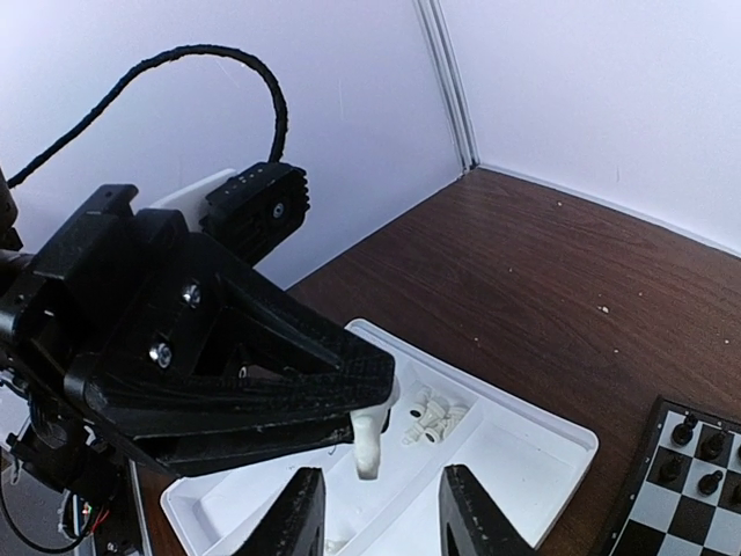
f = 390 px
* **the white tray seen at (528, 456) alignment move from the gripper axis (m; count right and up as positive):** [+0.120, -0.158]
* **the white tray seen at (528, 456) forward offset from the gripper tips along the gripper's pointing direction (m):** 0.133
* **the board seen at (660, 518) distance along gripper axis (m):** 0.042
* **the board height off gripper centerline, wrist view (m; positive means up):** -0.143
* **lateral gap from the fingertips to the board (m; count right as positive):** +0.196
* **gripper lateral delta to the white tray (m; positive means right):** +0.120
